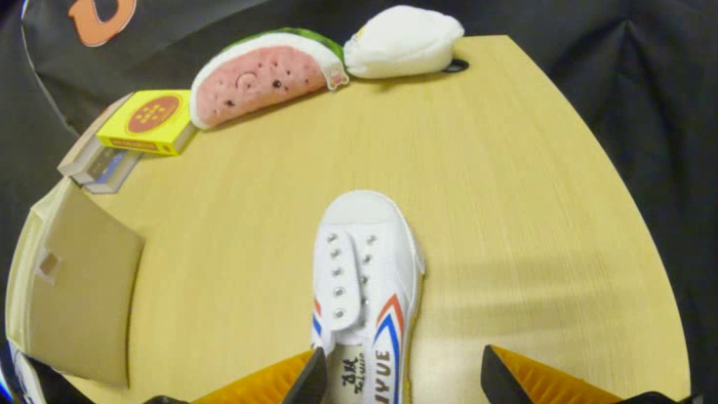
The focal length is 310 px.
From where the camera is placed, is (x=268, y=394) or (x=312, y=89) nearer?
(x=268, y=394)

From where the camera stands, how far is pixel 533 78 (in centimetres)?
40.7

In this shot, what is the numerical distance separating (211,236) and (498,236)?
0.329 m

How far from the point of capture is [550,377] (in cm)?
9.0

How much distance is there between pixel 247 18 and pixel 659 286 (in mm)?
952

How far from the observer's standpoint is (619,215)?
0.720ft

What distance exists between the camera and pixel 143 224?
442mm

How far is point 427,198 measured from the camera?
1.001 ft

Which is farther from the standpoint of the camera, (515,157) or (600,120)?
(600,120)

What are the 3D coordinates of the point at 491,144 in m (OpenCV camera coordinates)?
(0.148, -0.077, 0.332)

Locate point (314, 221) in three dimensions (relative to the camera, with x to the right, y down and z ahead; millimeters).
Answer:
(-47, 23, 330)

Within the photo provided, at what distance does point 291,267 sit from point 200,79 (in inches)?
17.14

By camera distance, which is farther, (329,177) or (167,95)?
(167,95)

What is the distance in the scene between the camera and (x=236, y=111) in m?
0.511

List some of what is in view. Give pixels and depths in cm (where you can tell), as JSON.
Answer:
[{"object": "watermelon plush", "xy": [260, 74], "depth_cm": 46.3}, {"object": "tan box", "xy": [70, 298]}, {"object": "desk", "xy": [538, 180], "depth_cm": 28.0}, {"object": "yellow pack", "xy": [148, 121]}, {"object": "white plush", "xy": [402, 41], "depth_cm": 39.7}]

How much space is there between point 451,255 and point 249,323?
20.1 cm

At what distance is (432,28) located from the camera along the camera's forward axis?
0.388 m

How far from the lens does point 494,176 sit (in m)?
0.300
